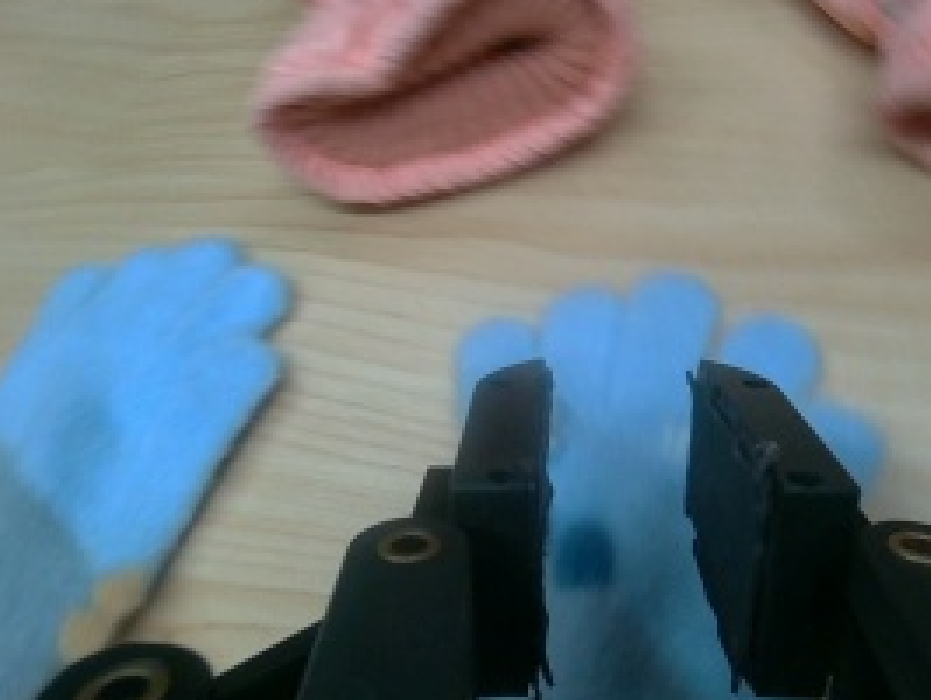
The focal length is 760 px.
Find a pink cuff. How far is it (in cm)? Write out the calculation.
Pixel: (446, 75)
Edge pixels: (260, 91), (624, 91)
Size in the image = 624 − 260 = 364 px
Physical size ≈ 9.1 cm
Distance = focal length × physical size / size in the image = 760 × 9.1 / 364 = 19.0 cm
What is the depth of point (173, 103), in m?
0.265
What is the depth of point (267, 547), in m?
0.163
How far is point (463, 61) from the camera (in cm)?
19.2
